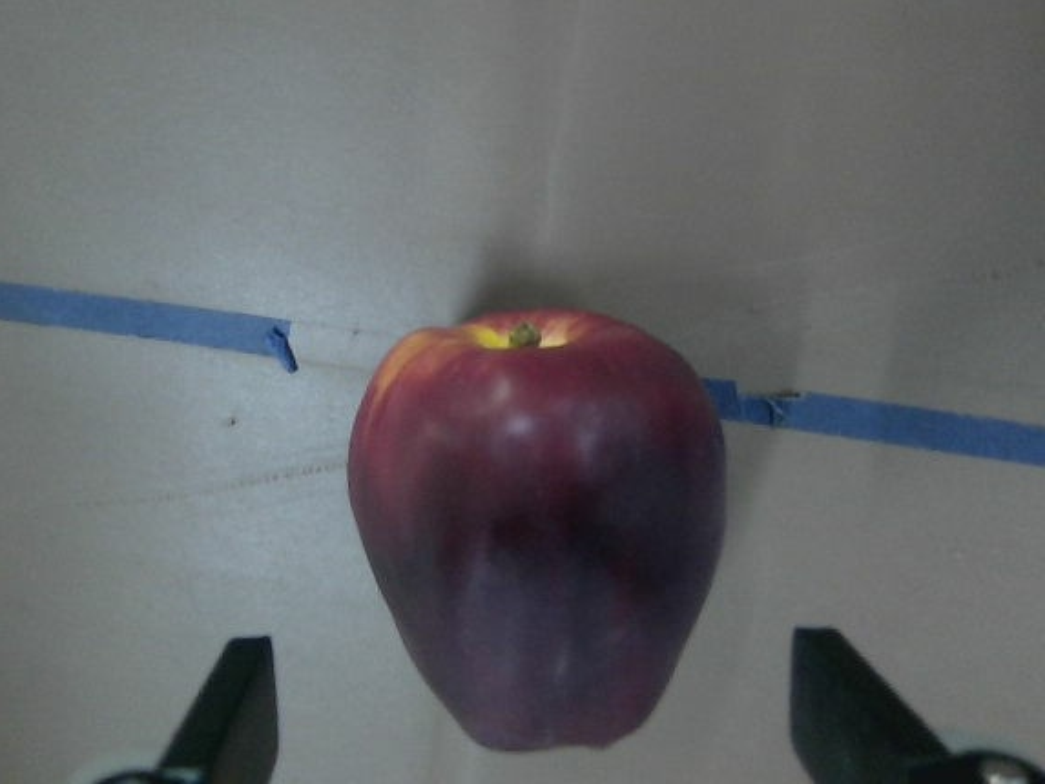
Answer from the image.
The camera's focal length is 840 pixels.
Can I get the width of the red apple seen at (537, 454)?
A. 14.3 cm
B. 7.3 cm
B.
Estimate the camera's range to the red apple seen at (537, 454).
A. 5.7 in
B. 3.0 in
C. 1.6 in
A.
